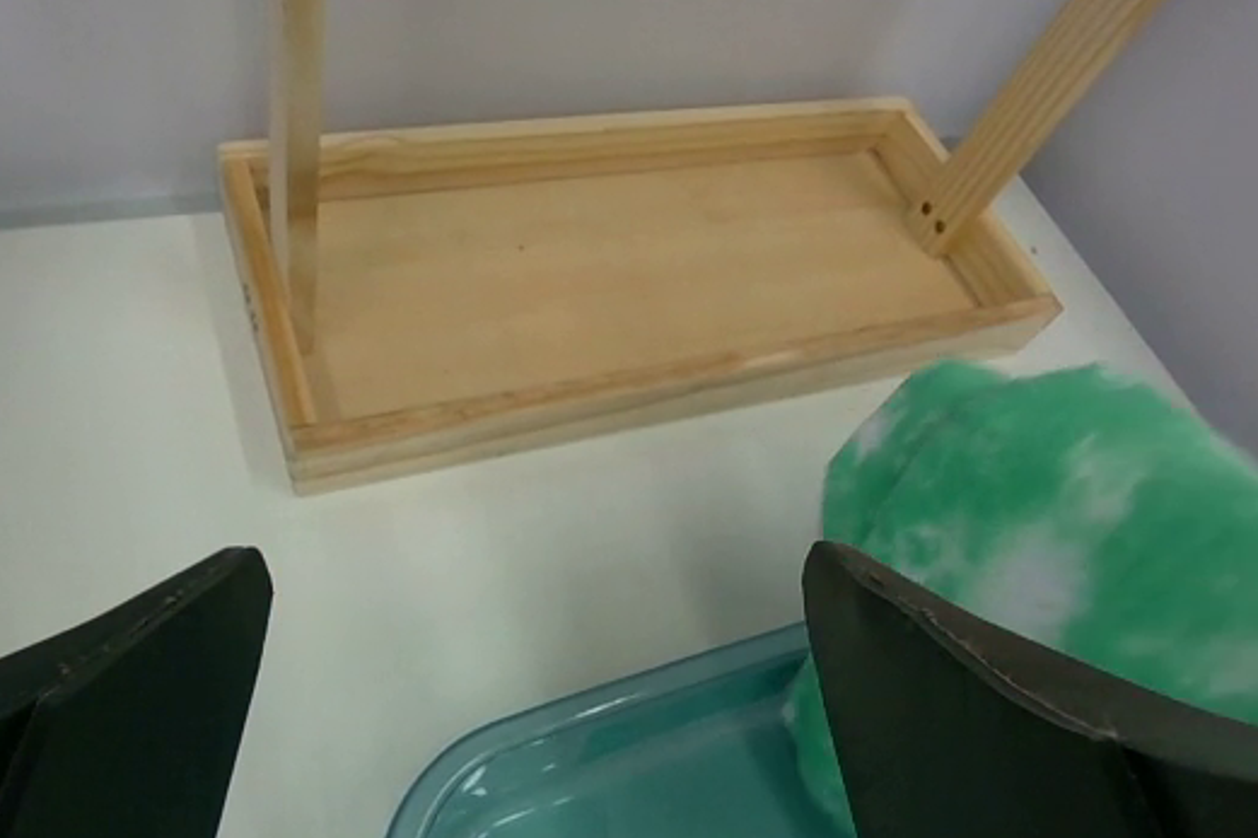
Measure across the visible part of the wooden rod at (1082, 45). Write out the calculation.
Physical size: about 4.7 cm
Edges: (1052, 20), (1106, 65)
Size in pixels = sqrt((1106 - 1052)^2 + (65 - 20)^2) = 70 px
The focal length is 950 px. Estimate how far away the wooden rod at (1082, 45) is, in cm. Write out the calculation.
Distance = focal length * physical size / size in pixels = 950 * 4.7 / 70 = 63.8 cm
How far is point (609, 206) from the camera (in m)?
0.71
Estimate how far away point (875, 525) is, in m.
0.37
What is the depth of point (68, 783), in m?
0.09
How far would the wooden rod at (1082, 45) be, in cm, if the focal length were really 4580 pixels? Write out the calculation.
Distance = focal length * physical size / size in pixels = 4580 * 4.7 / 70 = 307.5 cm
